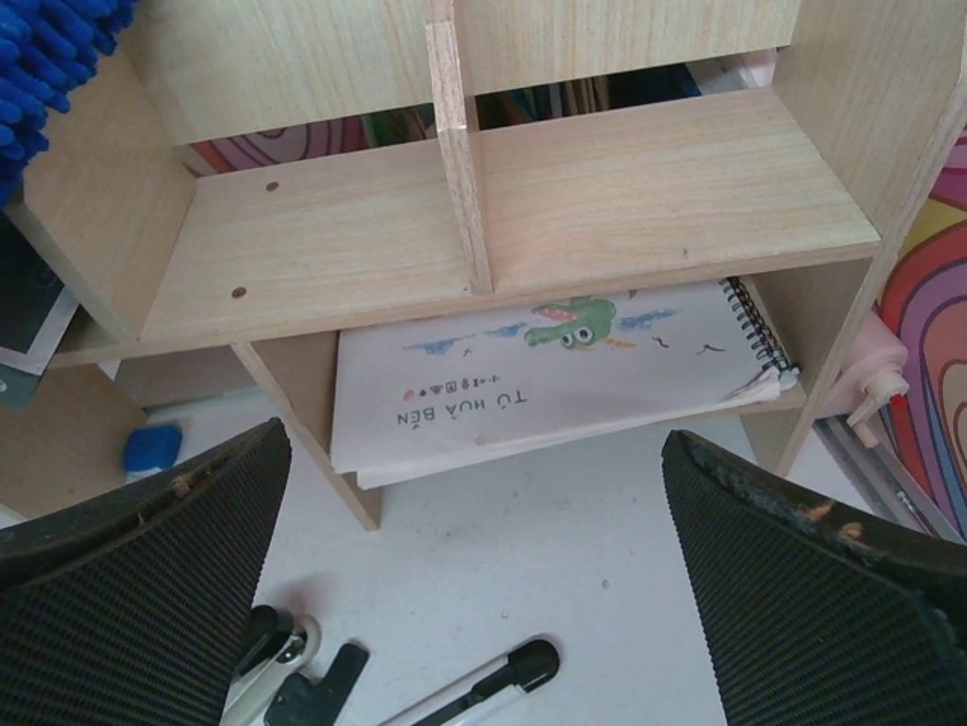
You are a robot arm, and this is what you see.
[request] would 3 in of forward travel leave the gripper short of the bookshelf at [790, 185]
Yes or no?
[reply] yes
[request] Measure the gap from the fingertips to the spiral notebook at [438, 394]. Measure in inches. Just the number.
[reply] 9.8
[request] Do we move right or left to line up with the bookshelf at [790, 185]?
[reply] right
